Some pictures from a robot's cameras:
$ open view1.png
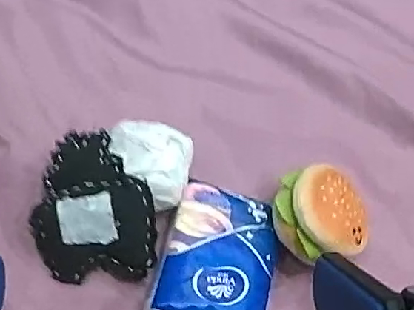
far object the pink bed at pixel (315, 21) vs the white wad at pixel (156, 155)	the pink bed
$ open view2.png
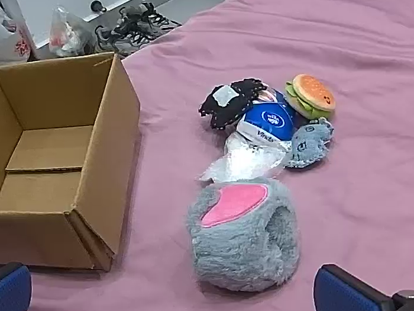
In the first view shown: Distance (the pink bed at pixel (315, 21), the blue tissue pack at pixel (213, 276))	7.9 inches
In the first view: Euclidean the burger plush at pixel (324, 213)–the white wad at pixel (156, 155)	3.2 inches
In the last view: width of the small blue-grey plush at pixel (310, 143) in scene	1.4 inches
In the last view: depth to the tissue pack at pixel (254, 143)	16.4 inches
